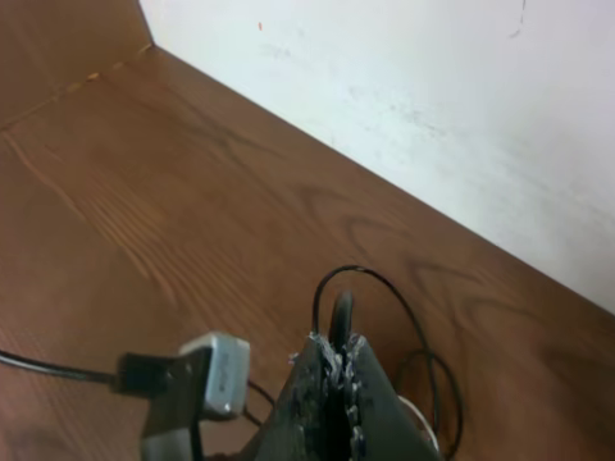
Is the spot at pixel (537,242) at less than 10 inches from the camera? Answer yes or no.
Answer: No.
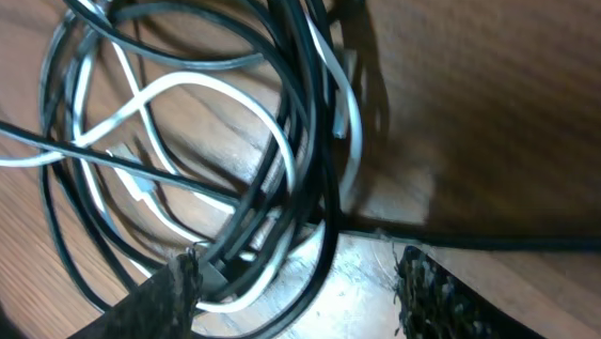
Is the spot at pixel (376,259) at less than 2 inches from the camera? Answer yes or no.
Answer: No.
